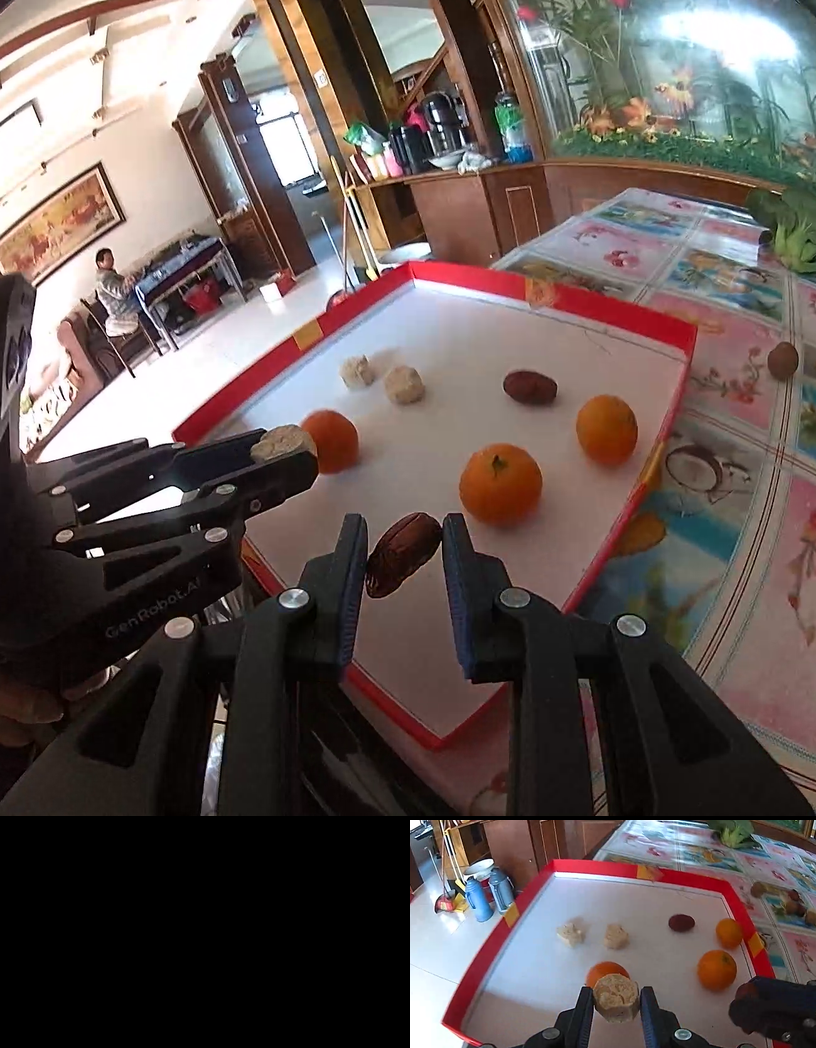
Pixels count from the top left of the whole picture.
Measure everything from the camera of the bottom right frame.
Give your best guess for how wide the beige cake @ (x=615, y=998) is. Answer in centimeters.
2.4 centimeters

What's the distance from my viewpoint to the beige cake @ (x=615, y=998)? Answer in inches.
4.4 inches

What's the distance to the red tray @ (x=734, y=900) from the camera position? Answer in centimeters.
24.8 centimeters

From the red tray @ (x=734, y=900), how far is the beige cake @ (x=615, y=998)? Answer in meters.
0.222 meters

